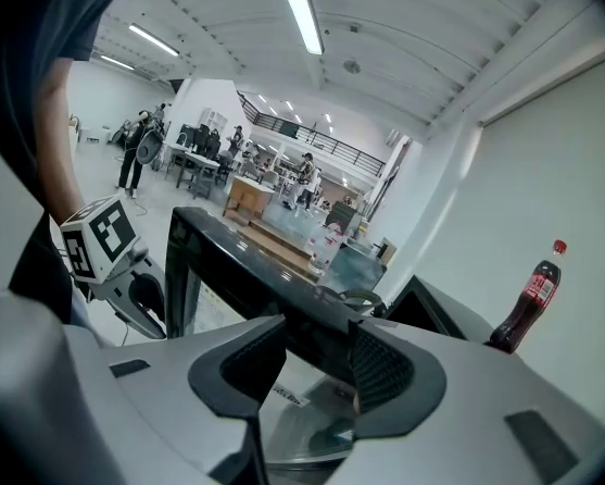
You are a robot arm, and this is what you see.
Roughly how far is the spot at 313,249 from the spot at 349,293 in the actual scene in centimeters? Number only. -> 104
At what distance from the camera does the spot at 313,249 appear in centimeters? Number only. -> 230
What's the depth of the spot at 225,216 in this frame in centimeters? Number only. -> 258
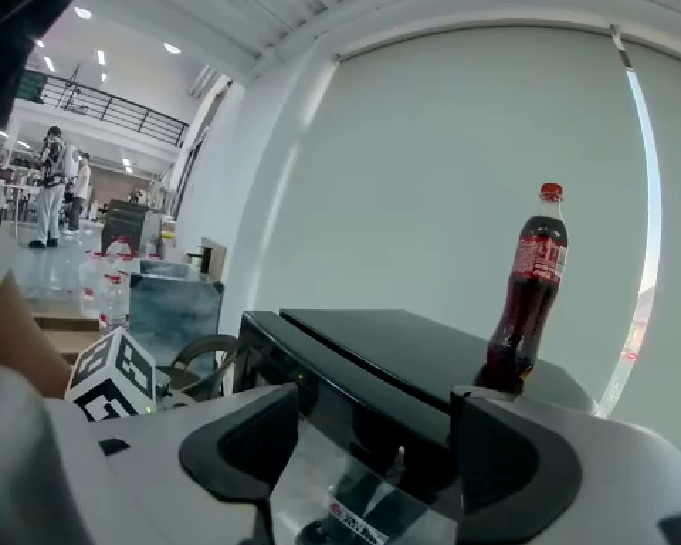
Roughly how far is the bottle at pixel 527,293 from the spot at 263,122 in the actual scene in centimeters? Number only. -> 165
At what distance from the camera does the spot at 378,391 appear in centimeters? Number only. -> 13
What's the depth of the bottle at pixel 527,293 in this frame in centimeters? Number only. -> 17
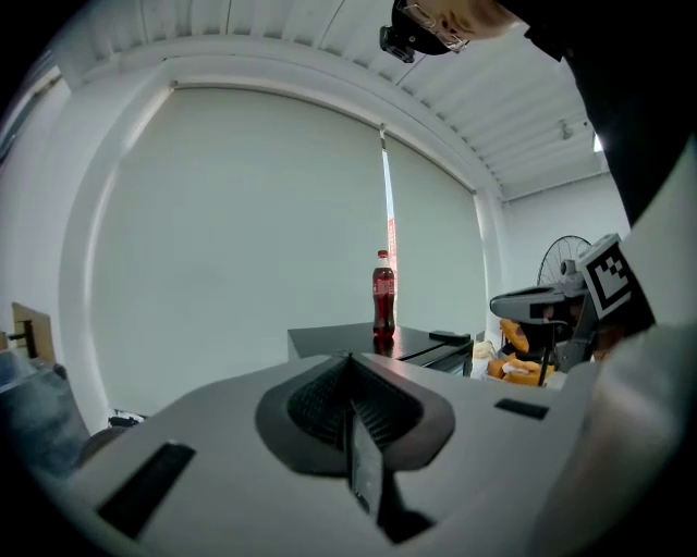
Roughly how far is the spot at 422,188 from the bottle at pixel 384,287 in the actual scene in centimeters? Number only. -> 128
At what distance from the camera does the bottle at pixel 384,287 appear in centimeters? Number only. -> 41
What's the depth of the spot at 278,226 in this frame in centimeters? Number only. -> 72
